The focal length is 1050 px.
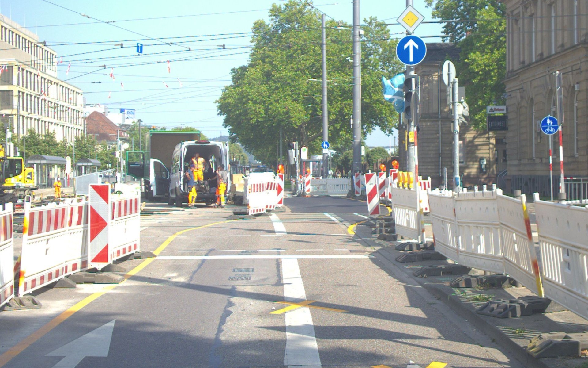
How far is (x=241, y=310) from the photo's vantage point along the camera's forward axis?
10.9 meters

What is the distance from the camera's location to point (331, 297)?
12.0 metres

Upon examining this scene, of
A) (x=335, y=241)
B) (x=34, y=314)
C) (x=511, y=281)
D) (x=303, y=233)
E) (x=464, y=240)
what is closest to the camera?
(x=34, y=314)

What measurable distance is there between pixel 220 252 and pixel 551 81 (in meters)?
31.4

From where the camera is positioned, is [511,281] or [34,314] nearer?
[34,314]

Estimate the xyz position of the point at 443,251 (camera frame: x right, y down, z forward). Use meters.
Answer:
(2.35, 1.10, 16.22)

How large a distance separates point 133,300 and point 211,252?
6.46m

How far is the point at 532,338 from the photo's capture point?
8560 millimetres

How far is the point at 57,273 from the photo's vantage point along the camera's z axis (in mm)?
12498

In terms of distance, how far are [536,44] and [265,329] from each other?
41864 mm

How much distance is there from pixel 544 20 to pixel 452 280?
3743 centimetres

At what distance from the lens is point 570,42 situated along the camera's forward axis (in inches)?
1701

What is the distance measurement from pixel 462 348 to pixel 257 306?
3.10 m

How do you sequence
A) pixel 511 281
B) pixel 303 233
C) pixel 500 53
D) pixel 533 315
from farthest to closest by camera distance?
pixel 500 53
pixel 303 233
pixel 511 281
pixel 533 315

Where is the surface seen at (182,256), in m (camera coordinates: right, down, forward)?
(-1.80, 1.25, 17.33)

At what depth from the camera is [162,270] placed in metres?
15.1

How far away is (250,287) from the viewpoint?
13.1 metres

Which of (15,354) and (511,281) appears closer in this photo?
(15,354)

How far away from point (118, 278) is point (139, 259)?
3254 mm

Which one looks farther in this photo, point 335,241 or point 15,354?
point 335,241

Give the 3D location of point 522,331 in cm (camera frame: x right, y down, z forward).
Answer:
(194, 127, 883)

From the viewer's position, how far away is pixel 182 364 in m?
7.98

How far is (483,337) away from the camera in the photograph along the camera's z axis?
9300 millimetres
